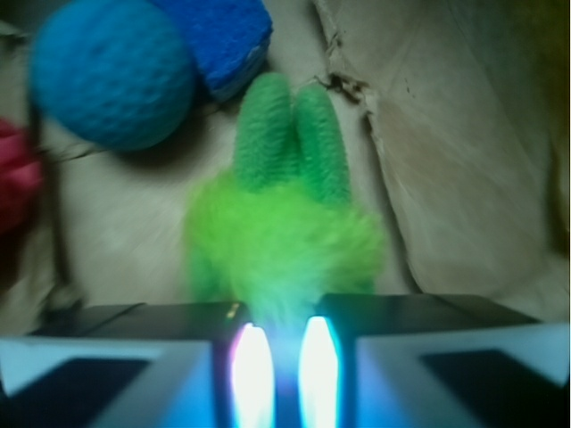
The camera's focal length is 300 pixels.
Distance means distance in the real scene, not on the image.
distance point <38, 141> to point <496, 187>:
150 millimeters
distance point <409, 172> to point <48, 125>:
116 millimeters
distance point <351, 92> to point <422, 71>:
29 millimeters
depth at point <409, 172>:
89 millimeters
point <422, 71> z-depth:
98 millimeters
